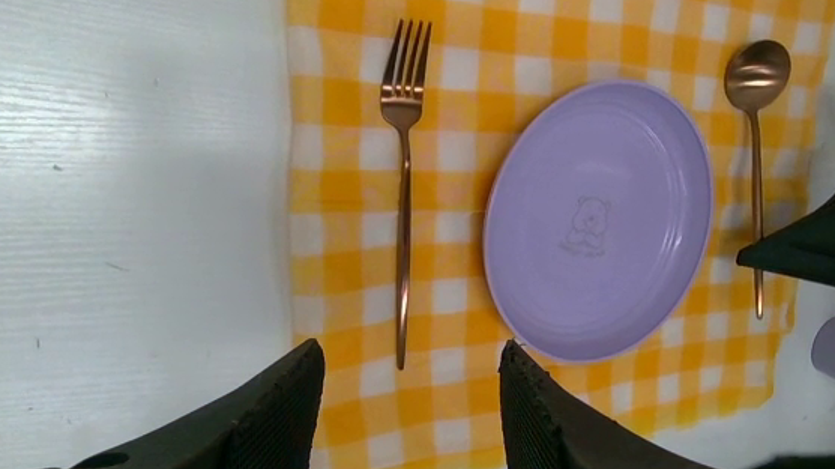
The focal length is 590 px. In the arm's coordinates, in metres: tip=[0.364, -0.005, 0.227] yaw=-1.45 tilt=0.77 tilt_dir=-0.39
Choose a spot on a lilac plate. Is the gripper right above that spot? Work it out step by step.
Lilac plate: pixel (599, 206)
Going straight down, the gripper lands at: (263, 234)
Error right in the picture ≈ 0.238 m
Error up in the picture ≈ 0.007 m
Picture right, in the arm's axes = (cos(yaw), sin(yaw)) = (cos(-1.45), sin(-1.45)) = (0.121, -0.993)
Picture up, in the arm's axes = (-sin(yaw), cos(yaw)) = (0.993, 0.121)
Move = error right × picture right + error up × picture up = 0.238 × (0.121, -0.993) + 0.007 × (0.993, 0.121) = (0.036, -0.235) m
New position = tip + move = (0.364, -0.005) + (0.036, -0.235) = (0.400, -0.240) m
Distance to move = √(0.036² + (-0.235)²) = 0.238 m
Lined up (within 0.02 m)? 0.238 ≥ 0.02, so no
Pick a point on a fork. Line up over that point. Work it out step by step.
Fork: pixel (403, 86)
Going straight down, the gripper lands at: (263, 234)
Error right in the picture ≈ 0.083 m
Error up in the picture ≈ 0.084 m
Picture right, in the arm's axes = (cos(yaw), sin(yaw)) = (cos(-1.45), sin(-1.45)) = (0.121, -0.993)
Picture up, in the arm's axes = (-sin(yaw), cos(yaw)) = (0.993, 0.121)
Move = error right × picture right + error up × picture up = 0.083 × (0.121, -0.993) + 0.084 × (0.993, 0.121) = (0.093, -0.072) m
New position = tip + move = (0.364, -0.005) + (0.093, -0.072) = (0.457, -0.077) m
Distance to move = √(0.093² + (-0.072)²) = 0.118 m
Lined up before the move (within 0.02 m)? 0.118 ≥ 0.02, so no
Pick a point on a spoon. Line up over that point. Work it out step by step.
Spoon: pixel (759, 68)
Going straight down, the gripper lands at: (263, 234)
Error right in the picture ≈ 0.366 m
Error up in the picture ≈ 0.109 m
Picture right, in the arm's axes = (cos(yaw), sin(yaw)) = (cos(-1.45), sin(-1.45)) = (0.121, -0.993)
Picture up, in the arm's axes = (-sin(yaw), cos(yaw)) = (0.993, 0.121)
Move = error right × picture right + error up × picture up = 0.366 × (0.121, -0.993) + 0.109 × (0.993, 0.121) = (0.153, -0.350) m
New position = tip + move = (0.364, -0.005) + (0.153, -0.350) = (0.517, -0.355) m
Distance to move = √(0.153² + (-0.350)²) = 0.382 m
Lined up before the move (within 0.02 m)? 0.382 ≥ 0.02, so no
